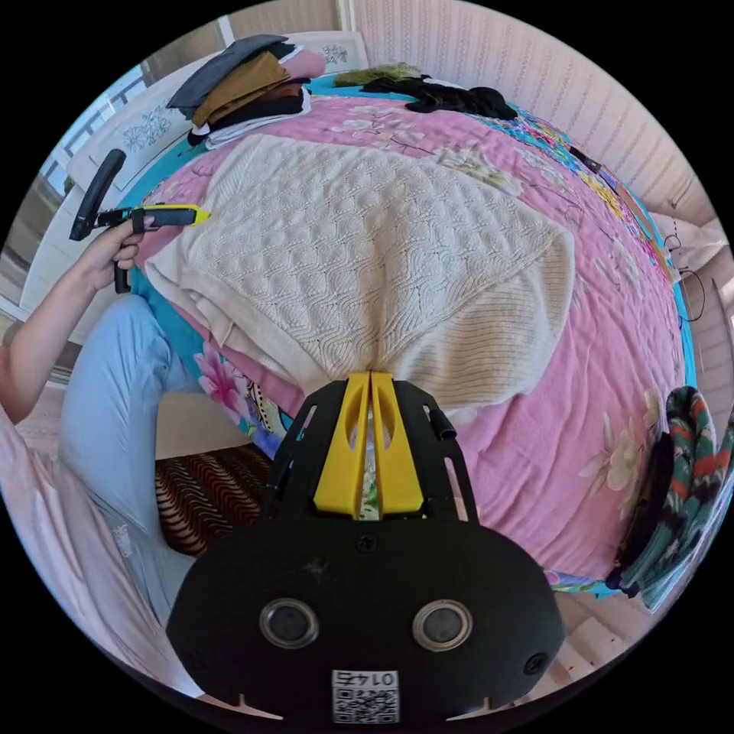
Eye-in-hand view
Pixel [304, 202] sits 177 mm from the camera.
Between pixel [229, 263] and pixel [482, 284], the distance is 235 mm.
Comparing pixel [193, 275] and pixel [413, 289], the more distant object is pixel [193, 275].
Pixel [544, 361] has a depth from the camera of 137 mm.
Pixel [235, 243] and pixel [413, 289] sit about 196 mm from each other.
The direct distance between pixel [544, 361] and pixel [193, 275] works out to 361 mm.
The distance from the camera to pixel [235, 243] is 179 mm.
